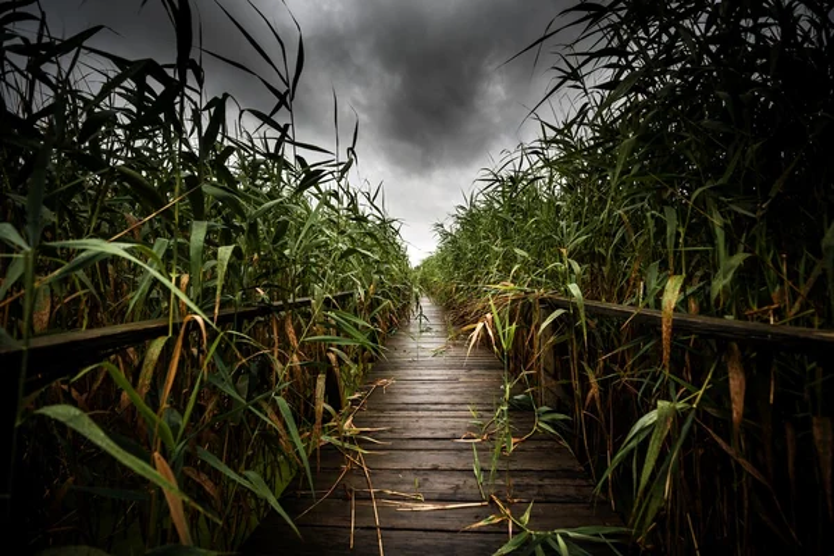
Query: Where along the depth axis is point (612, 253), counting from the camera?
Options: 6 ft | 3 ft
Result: 6 ft
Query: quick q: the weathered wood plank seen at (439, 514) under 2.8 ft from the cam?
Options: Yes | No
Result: No
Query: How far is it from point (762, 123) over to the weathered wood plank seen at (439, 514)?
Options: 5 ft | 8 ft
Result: 5 ft
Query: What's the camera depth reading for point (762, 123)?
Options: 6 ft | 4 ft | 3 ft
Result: 4 ft
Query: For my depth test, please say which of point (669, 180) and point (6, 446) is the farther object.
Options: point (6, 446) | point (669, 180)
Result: point (669, 180)
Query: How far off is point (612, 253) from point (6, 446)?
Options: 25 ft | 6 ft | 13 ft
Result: 6 ft
